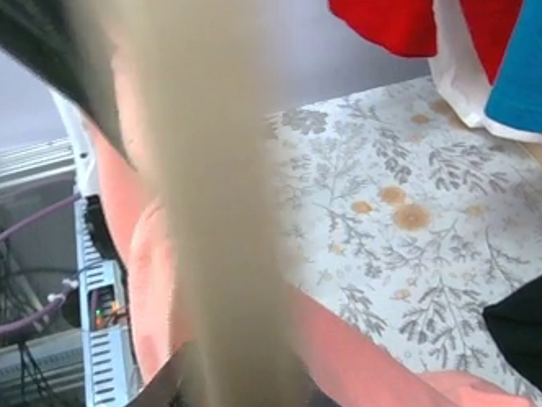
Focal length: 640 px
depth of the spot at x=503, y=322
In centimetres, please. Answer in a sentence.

The depth is 56.4 cm.

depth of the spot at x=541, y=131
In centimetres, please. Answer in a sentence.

The depth is 50.8 cm.

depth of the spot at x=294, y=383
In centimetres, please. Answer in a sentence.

The depth is 11.1 cm.

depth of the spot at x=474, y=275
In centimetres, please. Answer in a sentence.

The depth is 63.3 cm.

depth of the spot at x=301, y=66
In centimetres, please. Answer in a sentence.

The depth is 87.6 cm.

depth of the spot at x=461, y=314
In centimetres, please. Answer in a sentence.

The depth is 60.0 cm.

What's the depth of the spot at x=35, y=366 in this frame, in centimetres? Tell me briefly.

Looks like 118.4 cm.

